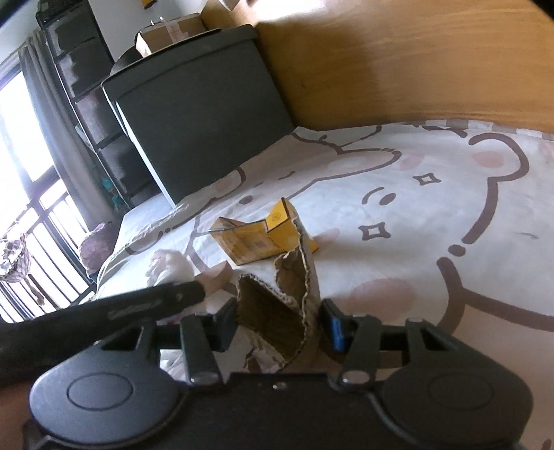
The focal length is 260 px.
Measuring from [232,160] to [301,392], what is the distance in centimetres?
56.1

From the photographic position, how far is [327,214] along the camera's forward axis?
285mm

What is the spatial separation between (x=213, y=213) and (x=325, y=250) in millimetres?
277

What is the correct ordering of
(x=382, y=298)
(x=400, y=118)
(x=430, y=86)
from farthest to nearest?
(x=400, y=118)
(x=430, y=86)
(x=382, y=298)

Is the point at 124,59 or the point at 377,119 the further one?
the point at 124,59

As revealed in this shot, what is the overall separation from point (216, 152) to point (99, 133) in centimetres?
89.6

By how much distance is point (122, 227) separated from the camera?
0.87 m

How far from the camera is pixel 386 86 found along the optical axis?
359 millimetres

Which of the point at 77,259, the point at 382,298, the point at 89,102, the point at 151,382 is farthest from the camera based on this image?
the point at 77,259

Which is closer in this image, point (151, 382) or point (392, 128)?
point (151, 382)

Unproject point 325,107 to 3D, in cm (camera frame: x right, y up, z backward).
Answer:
(9.2, 29.1, -50.3)

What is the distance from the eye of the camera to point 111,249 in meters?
1.23

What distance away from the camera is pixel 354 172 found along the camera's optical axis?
0.34m

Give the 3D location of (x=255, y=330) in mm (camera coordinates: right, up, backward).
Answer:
(-14, -45, -124)

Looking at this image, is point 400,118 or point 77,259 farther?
point 77,259

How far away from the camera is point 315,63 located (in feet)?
1.43

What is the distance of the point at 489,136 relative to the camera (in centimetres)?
23.9

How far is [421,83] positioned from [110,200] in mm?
1785

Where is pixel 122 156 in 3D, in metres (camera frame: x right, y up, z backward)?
(-0.773, 0.405, -1.020)

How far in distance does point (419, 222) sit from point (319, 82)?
0.41 m

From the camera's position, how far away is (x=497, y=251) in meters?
0.14

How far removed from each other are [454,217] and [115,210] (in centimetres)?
179.8

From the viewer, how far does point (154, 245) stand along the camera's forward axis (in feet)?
1.49
